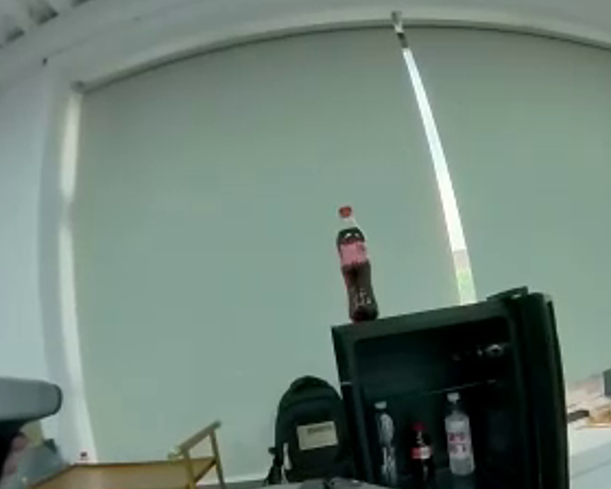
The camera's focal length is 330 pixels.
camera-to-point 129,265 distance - 1.42 metres
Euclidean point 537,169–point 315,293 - 1.28 metres
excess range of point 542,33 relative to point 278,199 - 0.22 metres
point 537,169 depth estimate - 1.46 metres
